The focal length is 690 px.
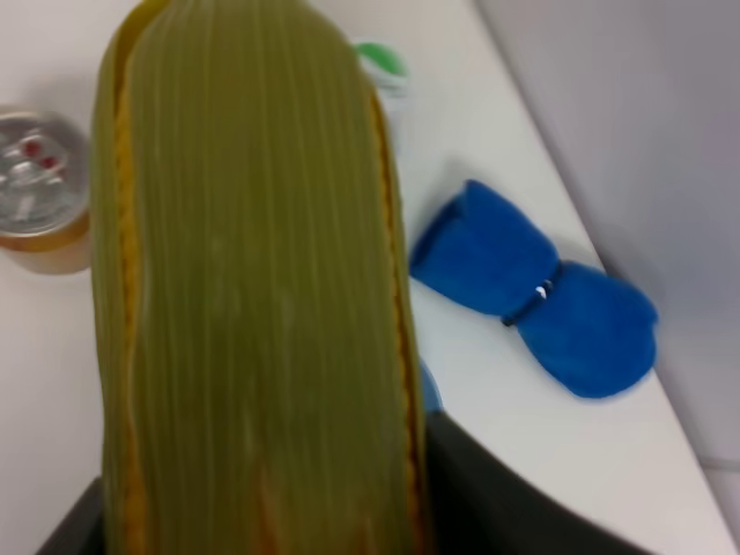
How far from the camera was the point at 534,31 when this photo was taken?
0.467m

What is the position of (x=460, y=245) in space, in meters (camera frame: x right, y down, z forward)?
(0.055, -0.021, 0.411)

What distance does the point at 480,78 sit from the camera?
479mm

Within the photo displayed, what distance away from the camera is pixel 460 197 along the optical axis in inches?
16.49

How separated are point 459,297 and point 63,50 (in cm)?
27.8

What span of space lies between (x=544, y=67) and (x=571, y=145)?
56mm

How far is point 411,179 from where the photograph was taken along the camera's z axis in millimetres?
453

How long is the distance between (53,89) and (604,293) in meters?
0.355

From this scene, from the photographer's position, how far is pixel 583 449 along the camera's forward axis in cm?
44.7

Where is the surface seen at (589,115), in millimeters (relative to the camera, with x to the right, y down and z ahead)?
(146, -109, 461)

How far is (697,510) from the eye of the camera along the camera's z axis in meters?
0.463

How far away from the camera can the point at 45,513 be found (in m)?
0.379

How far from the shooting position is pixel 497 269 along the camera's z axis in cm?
41.8

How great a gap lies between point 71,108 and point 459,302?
25.8cm

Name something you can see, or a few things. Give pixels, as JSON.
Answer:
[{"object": "husk", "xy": [249, 290]}]
